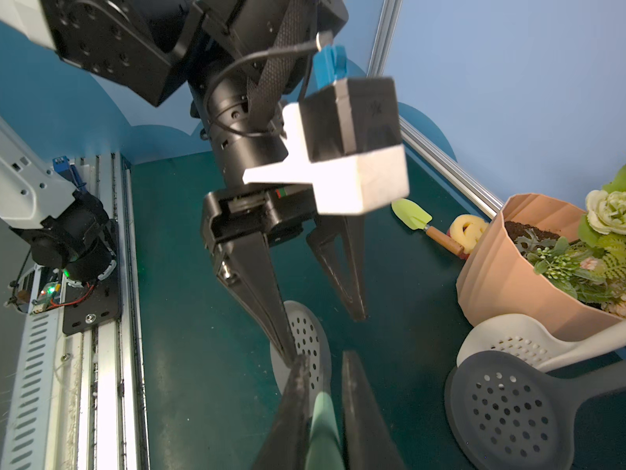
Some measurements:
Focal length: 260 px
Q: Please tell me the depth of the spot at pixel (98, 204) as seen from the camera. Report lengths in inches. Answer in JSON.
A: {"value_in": 15.5}
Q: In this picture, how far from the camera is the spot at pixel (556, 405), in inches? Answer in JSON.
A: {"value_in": 10.5}
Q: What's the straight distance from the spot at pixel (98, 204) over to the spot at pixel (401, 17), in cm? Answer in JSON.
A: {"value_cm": 79.5}
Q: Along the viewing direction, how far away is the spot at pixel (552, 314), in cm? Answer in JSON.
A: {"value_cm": 34.1}
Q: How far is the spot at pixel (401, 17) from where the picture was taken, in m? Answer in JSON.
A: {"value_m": 0.669}
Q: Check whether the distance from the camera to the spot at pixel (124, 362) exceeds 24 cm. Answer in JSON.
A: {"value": true}
